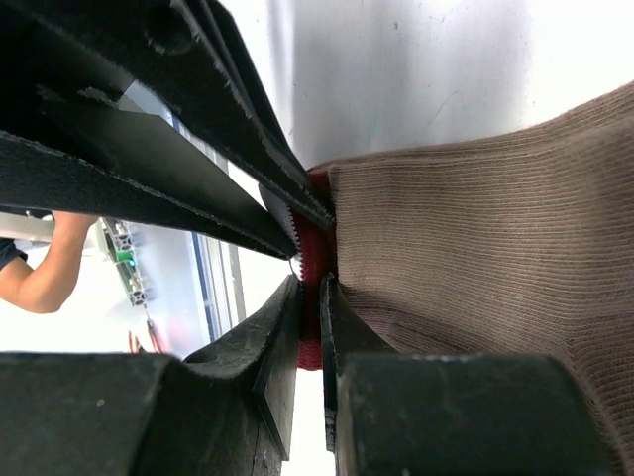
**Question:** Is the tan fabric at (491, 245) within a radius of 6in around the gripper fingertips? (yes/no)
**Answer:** yes

